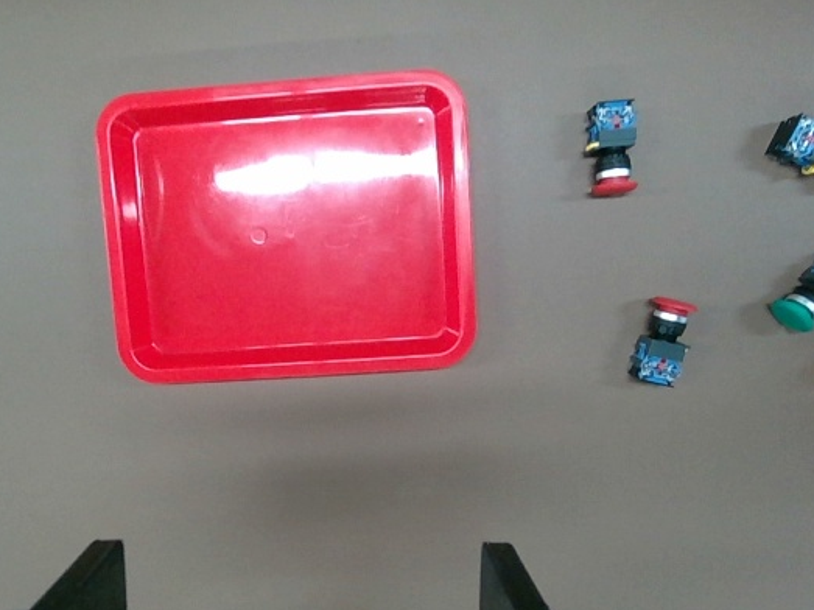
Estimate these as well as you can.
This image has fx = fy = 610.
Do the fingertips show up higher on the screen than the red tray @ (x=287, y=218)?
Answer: No.
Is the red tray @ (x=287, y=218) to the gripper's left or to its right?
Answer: Left.
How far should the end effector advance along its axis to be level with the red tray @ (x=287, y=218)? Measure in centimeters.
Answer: ~41.4 centimeters.
